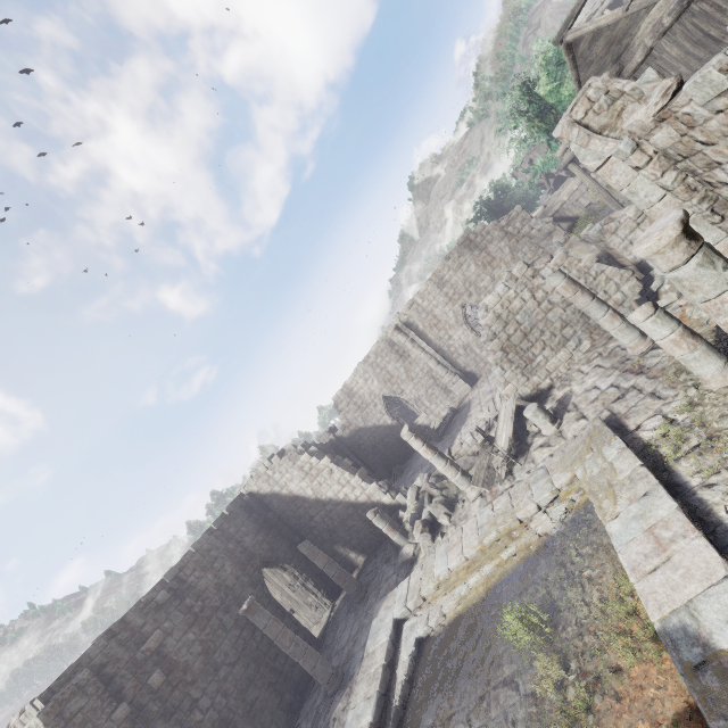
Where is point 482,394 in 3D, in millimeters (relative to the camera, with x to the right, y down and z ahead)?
(6832, 1733, 20922)

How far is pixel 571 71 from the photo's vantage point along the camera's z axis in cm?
1725

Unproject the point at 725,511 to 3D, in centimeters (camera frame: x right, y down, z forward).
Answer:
(541, 221, 546)

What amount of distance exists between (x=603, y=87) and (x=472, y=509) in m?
11.8

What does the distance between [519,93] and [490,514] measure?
29.9 m

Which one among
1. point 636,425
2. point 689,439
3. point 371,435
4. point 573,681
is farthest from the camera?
point 371,435

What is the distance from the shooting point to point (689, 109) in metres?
5.73

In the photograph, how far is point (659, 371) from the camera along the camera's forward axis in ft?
30.3

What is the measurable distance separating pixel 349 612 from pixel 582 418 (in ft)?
39.3

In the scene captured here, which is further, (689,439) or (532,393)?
(532,393)

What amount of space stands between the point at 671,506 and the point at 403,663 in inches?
328

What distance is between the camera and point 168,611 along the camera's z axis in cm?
1304

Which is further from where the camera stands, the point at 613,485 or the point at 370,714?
the point at 370,714

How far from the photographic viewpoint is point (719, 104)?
529 cm

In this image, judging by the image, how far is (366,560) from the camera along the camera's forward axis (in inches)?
696

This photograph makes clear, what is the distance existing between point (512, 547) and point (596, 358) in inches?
276

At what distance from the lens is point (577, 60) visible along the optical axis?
54.8ft

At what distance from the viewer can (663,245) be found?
158 inches

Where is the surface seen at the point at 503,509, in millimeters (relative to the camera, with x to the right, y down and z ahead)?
(3870, 4028, 10109)

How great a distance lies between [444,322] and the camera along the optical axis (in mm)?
23953

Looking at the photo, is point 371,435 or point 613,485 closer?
point 613,485

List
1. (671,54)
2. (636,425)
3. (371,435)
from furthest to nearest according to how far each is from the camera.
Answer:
(371,435)
(671,54)
(636,425)

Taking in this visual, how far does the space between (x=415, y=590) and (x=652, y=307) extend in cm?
978
